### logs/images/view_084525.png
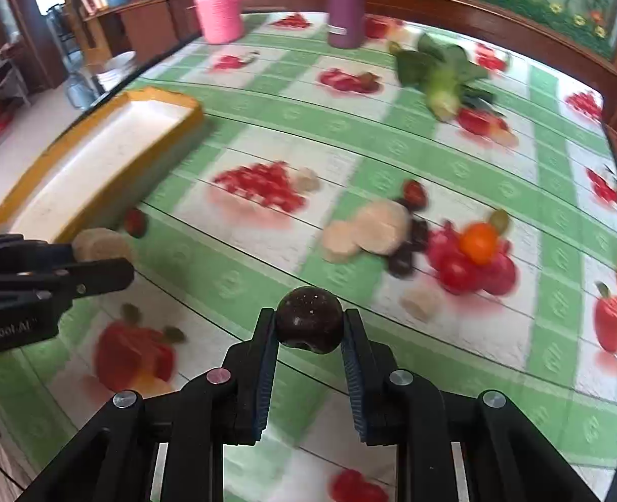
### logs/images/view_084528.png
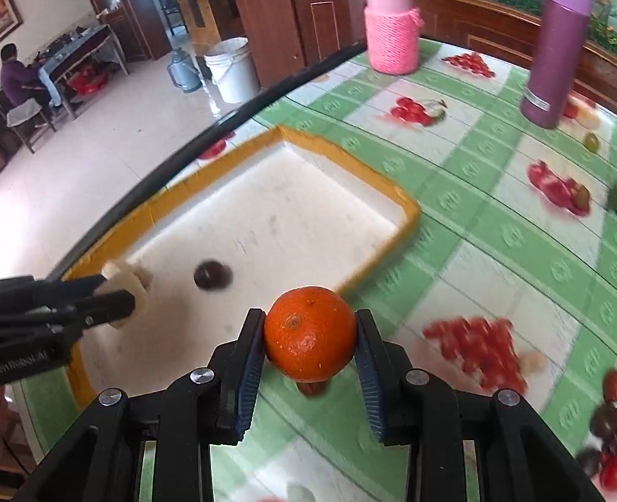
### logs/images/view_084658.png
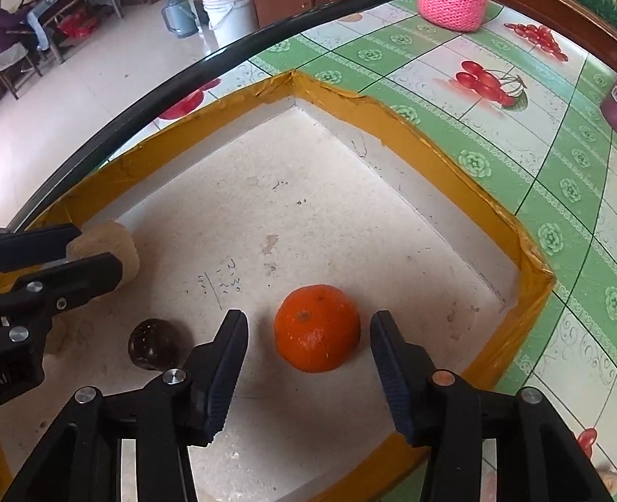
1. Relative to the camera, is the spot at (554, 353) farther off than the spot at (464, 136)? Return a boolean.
False
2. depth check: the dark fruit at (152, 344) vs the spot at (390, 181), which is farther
The spot at (390, 181).
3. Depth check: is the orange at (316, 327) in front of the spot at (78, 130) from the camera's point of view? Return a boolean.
True
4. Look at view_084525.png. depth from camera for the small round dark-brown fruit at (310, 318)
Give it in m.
Approximately 0.110 metres.
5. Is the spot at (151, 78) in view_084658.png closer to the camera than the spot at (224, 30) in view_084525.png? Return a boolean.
False
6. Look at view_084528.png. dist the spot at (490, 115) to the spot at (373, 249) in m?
Approximately 0.260 metres.
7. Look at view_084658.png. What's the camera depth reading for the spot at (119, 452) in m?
Approximately 0.062 metres.
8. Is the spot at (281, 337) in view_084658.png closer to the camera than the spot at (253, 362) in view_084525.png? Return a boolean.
False
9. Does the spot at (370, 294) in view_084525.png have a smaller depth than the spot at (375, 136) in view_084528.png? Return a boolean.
True
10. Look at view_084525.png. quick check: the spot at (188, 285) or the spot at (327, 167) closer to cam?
The spot at (188, 285).
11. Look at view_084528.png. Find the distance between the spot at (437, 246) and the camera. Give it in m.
Approximately 0.242 metres.
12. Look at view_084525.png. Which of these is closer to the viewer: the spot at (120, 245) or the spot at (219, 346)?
The spot at (120, 245).
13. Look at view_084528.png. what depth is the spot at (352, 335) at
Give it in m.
Approximately 0.103 metres.
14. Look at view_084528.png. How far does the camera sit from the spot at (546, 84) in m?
Approximately 0.257 metres.
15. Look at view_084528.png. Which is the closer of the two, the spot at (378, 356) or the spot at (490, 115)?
The spot at (378, 356).
